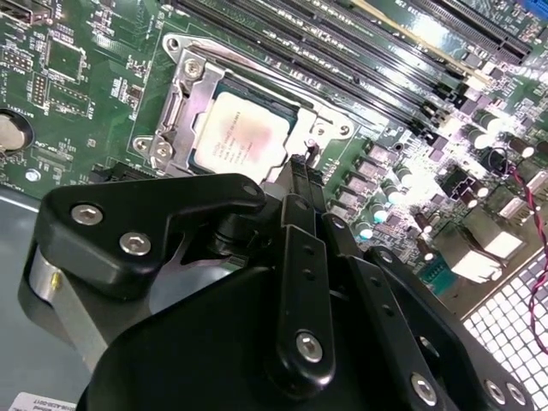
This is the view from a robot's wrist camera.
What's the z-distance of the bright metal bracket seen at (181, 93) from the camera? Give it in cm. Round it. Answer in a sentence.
The z-distance from the camera to the bright metal bracket seen at (181, 93) is 16 cm.

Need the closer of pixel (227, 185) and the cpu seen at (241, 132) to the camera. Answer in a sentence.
Depth-wise, of pixel (227, 185) and the cpu seen at (241, 132), the nearer is pixel (227, 185).

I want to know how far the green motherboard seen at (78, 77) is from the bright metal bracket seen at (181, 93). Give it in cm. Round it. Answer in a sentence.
From the green motherboard seen at (78, 77) to the bright metal bracket seen at (181, 93) it is 5 cm.

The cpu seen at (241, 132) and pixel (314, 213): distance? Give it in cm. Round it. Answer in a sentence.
The distance separating the cpu seen at (241, 132) and pixel (314, 213) is roughly 7 cm.

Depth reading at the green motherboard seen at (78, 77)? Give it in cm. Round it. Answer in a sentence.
From the viewpoint of this photo, the green motherboard seen at (78, 77) is 17 cm away.

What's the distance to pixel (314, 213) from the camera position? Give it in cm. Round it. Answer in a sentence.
In this image, the depth of pixel (314, 213) is roughly 12 cm.

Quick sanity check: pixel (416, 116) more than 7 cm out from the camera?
Yes

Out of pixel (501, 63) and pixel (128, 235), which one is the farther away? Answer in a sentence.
Between pixel (501, 63) and pixel (128, 235), the more distant from the lens is pixel (501, 63).

